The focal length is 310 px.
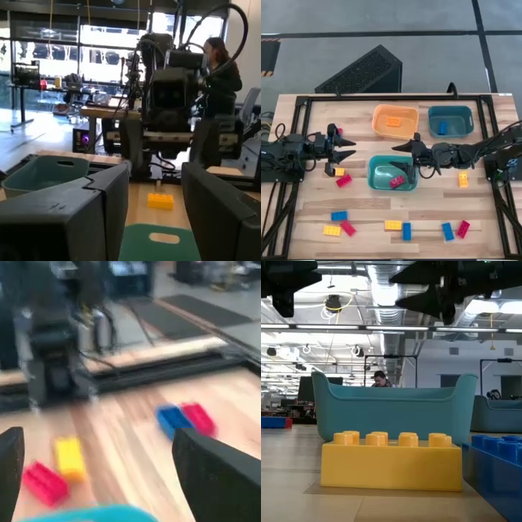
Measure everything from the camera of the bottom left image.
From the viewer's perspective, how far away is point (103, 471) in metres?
0.410

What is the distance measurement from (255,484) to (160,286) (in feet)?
16.802

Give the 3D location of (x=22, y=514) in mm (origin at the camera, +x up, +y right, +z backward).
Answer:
(-146, -127, -347)

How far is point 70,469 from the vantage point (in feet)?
1.261

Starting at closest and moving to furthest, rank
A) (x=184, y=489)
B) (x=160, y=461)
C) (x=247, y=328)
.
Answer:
(x=184, y=489) → (x=160, y=461) → (x=247, y=328)

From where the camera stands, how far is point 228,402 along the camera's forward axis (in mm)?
547

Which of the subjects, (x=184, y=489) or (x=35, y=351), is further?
(x=35, y=351)

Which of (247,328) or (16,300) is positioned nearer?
(16,300)

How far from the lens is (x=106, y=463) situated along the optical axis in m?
0.423

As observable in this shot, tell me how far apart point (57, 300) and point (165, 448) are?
10.37 inches

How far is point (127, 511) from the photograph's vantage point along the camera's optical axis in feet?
0.858

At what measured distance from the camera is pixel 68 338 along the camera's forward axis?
1.647 ft

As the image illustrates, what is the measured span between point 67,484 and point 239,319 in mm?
3369

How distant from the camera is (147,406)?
0.543 metres

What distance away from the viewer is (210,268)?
15.517 feet

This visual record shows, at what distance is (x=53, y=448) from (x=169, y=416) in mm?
180

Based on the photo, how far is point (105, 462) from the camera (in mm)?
425

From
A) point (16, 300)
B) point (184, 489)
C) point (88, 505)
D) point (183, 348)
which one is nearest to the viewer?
point (184, 489)

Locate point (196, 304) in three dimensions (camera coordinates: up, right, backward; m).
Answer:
(1.078, 0.778, -3.981)

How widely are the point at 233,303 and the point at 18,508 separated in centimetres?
397.2

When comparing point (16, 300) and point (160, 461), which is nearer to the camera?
point (16, 300)

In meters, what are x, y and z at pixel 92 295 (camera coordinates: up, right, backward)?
(0.086, -0.034, -0.271)

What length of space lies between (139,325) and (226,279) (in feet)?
6.234
